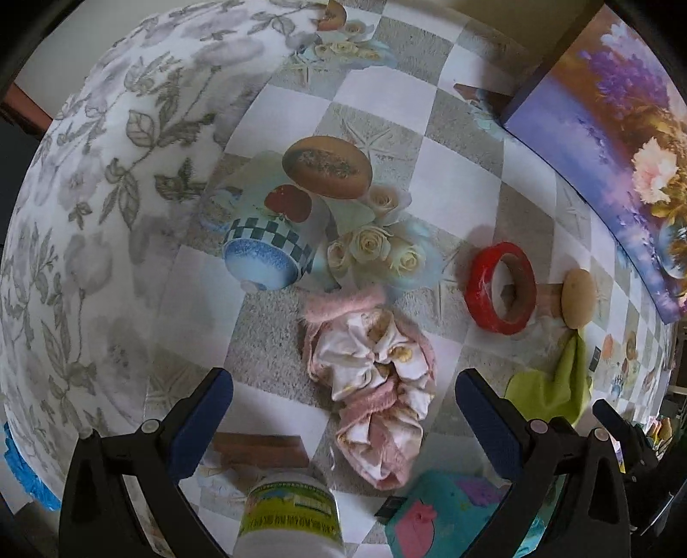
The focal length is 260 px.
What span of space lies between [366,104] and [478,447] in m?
0.26

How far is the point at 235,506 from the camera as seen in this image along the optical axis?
0.438 ft

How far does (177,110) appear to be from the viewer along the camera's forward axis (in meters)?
0.13

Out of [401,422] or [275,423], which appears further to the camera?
[275,423]

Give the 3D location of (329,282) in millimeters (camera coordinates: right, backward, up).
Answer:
(-7, -142, 7)

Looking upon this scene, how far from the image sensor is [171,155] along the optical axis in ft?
0.43

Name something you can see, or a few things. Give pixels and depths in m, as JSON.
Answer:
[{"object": "crumpled pink-and-white cloth", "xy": [371, 386], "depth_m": 0.121}, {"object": "labelled bottle", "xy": [290, 510], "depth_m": 0.099}, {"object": "teal box", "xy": [446, 510], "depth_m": 0.107}]

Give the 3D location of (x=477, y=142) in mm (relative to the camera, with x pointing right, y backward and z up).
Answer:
(101, -155, 115)

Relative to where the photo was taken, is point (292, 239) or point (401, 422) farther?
point (292, 239)

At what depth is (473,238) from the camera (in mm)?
153

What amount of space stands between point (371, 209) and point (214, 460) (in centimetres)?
18.7

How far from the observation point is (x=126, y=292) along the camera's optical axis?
0.13 metres

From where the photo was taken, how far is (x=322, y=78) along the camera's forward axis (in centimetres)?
14.1

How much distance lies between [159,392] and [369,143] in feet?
0.68

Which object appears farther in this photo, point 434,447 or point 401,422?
point 434,447

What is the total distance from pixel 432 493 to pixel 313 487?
7.7 centimetres

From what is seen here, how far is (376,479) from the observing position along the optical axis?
4.40 inches

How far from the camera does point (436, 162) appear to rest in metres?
0.15
